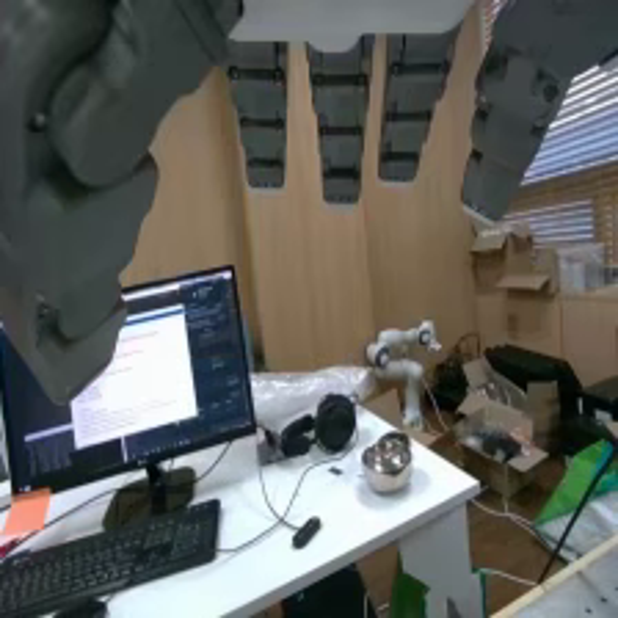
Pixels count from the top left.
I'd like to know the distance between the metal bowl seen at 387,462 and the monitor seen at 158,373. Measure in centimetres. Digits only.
55.8
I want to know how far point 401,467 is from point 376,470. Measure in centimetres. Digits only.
5.2
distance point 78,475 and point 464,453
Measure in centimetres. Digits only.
197.1
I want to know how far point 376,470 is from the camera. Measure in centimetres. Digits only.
79.1
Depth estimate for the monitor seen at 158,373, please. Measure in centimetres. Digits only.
91.2
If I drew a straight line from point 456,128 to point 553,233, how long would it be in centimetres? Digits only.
108.3
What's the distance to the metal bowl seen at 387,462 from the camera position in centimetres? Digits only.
80.8
